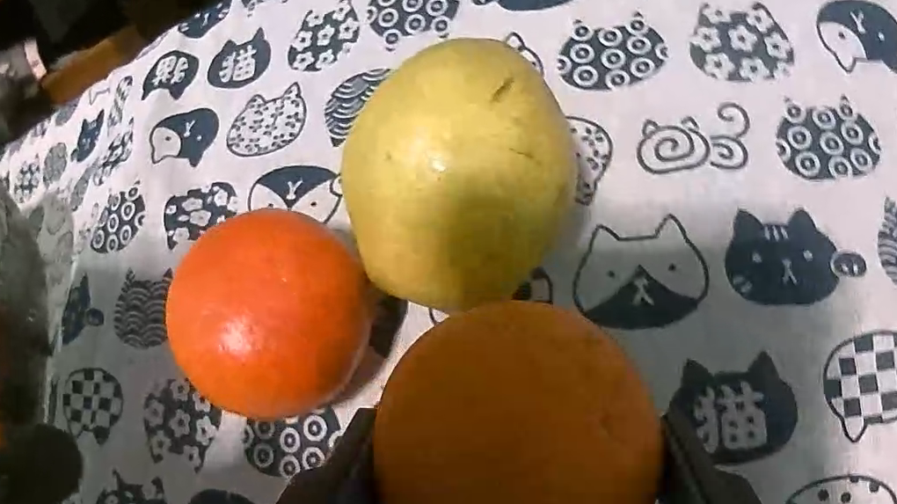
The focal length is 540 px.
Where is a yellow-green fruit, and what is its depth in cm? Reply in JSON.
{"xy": [456, 157], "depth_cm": 13.0}
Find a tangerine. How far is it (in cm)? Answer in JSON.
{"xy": [271, 295], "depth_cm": 14.0}
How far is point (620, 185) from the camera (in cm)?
17.7
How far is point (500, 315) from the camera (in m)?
0.105
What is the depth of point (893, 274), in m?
0.145
